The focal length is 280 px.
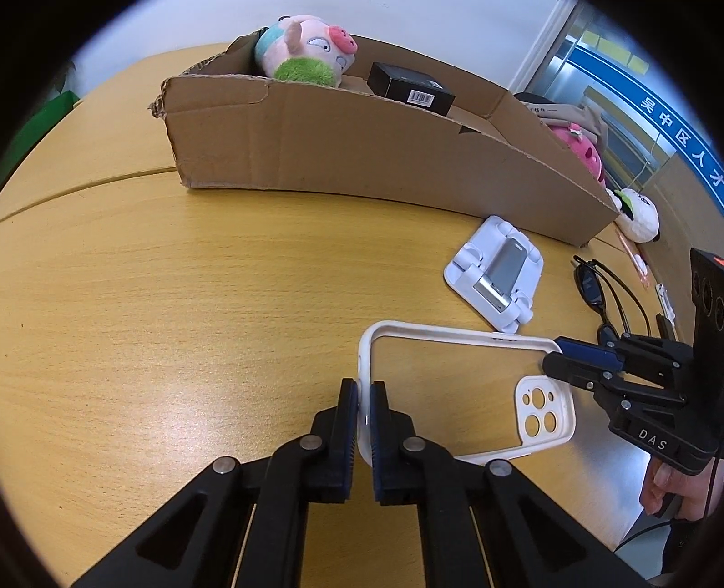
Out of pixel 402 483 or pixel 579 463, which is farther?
pixel 579 463

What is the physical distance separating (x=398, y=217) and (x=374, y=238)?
0.103 ft

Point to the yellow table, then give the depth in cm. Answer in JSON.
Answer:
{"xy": [179, 295], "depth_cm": 12.7}

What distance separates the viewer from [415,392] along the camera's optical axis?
5.23 inches

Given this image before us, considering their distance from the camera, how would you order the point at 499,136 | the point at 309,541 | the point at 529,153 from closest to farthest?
the point at 309,541
the point at 529,153
the point at 499,136

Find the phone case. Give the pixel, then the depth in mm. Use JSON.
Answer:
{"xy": [466, 389], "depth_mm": 141}

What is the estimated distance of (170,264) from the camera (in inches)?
5.26

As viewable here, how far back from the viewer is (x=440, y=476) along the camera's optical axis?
0.059 meters

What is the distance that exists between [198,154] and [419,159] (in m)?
0.137

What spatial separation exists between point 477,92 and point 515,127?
0.095 m

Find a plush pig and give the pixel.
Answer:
(306, 53)

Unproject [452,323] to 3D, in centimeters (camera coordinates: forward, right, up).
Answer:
(16.2, 5.4, -1.7)

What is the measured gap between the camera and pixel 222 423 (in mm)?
103

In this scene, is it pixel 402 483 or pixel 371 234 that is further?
pixel 371 234

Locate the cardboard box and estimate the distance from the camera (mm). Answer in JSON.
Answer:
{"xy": [361, 149], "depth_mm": 151}

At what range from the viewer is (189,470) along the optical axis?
3.41 inches

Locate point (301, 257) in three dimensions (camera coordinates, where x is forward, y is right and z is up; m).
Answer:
(0.158, -0.035, 0.021)

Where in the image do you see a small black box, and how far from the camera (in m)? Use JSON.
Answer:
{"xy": [409, 88], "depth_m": 0.292}

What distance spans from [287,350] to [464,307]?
0.363 ft

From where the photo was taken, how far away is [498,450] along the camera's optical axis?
0.412 feet

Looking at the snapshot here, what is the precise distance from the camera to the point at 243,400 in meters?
0.111

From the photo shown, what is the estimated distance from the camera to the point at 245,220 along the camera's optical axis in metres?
0.162
